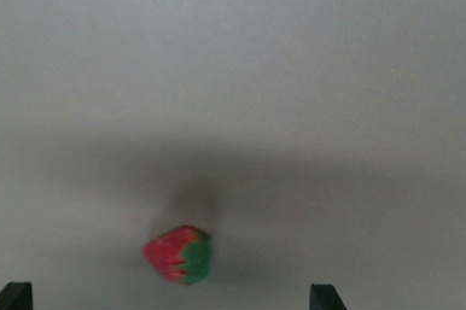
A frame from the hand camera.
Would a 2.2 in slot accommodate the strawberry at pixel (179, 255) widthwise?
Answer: yes
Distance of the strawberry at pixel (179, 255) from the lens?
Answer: roughly 25.5 cm
